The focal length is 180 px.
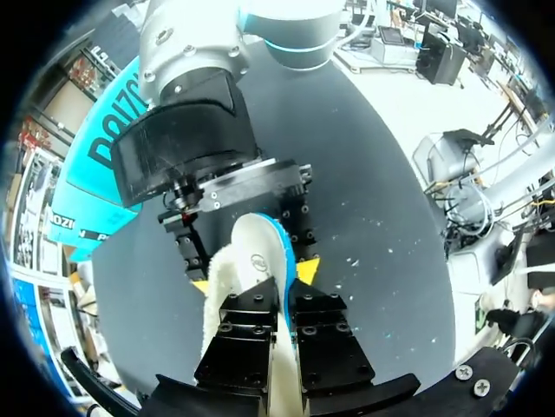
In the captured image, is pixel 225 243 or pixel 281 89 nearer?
pixel 225 243

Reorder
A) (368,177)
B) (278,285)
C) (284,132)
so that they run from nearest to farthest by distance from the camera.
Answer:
(278,285) → (368,177) → (284,132)

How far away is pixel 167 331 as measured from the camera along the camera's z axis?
17.0 centimetres

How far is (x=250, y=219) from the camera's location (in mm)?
130

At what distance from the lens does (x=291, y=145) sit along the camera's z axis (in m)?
0.205

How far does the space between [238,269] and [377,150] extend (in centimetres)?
19.4

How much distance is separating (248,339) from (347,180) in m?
0.170

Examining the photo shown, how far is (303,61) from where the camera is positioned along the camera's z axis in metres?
0.259

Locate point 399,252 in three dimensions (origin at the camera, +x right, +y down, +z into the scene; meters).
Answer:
(0.117, 0.039, 0.153)

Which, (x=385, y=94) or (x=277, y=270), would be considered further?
(x=385, y=94)

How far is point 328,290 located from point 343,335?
0.099 metres

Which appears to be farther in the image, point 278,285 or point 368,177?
point 368,177

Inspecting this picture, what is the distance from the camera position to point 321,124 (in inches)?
8.16

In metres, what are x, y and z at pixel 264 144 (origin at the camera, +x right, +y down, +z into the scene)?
(-0.022, -0.083, 0.212)

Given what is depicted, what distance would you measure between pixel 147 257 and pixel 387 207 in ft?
1.008

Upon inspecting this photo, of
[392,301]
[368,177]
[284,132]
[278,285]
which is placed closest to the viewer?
[278,285]

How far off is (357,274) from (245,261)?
0.339 ft

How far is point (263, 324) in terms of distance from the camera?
0.071m

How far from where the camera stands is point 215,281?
133 millimetres

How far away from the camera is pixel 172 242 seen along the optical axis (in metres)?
0.200

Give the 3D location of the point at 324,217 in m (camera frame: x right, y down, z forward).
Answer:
(0.042, 0.004, 0.176)

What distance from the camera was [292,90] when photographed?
0.234 metres

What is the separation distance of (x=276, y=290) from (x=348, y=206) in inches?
4.52
